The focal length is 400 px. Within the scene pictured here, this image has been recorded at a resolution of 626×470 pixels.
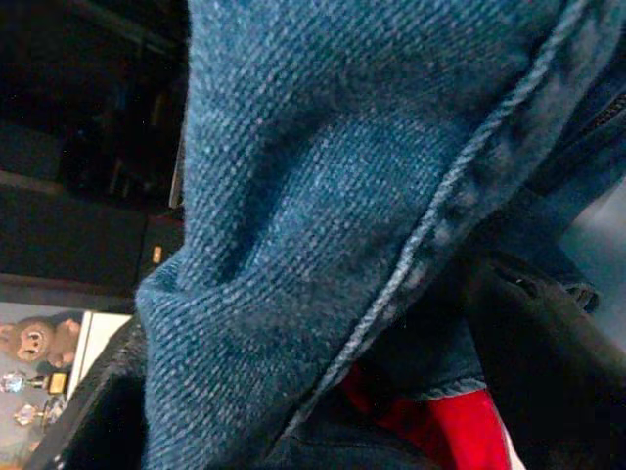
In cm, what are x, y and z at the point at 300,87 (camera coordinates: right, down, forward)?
(-0.2, -2.0, 5.4)

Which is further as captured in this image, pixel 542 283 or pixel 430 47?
pixel 542 283

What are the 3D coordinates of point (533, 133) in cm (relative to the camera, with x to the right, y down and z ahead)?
(3.5, -1.6, 6.4)

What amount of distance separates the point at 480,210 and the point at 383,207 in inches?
0.75

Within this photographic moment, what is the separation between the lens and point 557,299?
7.1 centimetres

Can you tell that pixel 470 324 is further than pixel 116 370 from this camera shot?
Yes

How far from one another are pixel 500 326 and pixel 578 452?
0.024 metres

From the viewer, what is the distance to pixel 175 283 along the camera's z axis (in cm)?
6.3

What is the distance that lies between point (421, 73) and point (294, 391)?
0.053 metres

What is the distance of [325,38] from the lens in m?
0.053

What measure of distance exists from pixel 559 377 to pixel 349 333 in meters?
0.035

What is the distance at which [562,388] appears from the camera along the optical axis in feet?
0.210

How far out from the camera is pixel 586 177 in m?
0.182

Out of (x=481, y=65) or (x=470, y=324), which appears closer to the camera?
(x=481, y=65)

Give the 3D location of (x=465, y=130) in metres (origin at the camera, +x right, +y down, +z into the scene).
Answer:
(0.023, -0.016, 0.061)

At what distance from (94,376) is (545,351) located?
76 mm

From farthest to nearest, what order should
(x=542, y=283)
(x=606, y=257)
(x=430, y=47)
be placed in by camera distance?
(x=606, y=257)
(x=542, y=283)
(x=430, y=47)

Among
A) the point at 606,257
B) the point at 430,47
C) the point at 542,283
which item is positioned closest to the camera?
the point at 430,47

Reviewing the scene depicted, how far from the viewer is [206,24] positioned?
55mm

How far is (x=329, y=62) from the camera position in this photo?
5.4cm

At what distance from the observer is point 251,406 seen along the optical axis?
0.062 m

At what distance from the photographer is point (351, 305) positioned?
0.066m
